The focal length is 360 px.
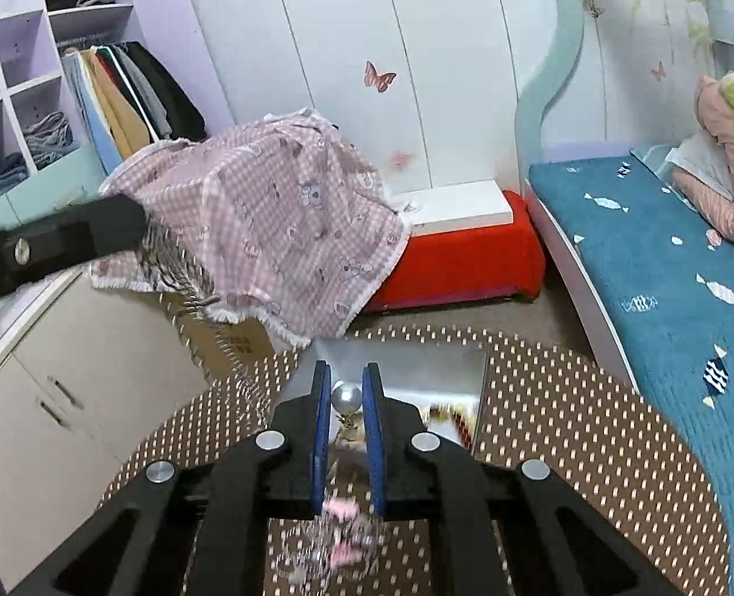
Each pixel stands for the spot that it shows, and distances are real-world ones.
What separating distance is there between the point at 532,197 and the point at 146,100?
1466 mm

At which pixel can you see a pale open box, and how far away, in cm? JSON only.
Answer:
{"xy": [403, 370], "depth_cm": 28.9}

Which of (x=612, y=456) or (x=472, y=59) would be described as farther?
(x=472, y=59)

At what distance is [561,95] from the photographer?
1069 millimetres

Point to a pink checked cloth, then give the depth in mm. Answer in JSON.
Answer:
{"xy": [275, 232], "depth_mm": 892}

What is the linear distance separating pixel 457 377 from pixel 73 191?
1110mm

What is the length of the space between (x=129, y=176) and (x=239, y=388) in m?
0.924

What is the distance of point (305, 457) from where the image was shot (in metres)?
0.077

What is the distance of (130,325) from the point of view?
2.911 feet

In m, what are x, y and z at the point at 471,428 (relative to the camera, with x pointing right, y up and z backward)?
(0.080, -0.099, -0.252)

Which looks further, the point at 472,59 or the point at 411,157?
the point at 411,157

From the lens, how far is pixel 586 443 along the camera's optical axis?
223mm

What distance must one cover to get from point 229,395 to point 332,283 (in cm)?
79.5

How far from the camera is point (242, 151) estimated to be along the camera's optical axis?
2.616ft

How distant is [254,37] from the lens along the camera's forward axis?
1064 millimetres

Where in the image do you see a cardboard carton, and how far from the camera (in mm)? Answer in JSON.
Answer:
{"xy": [240, 347], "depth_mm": 1061}

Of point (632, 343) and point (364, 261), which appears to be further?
point (364, 261)

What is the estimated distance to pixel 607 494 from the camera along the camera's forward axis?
185 millimetres

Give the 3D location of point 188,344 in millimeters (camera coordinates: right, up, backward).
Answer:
(-618, -168, -1128)

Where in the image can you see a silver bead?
(347, 398)

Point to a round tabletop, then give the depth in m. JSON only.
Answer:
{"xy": [576, 428], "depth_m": 0.235}

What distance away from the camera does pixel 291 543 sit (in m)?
0.219
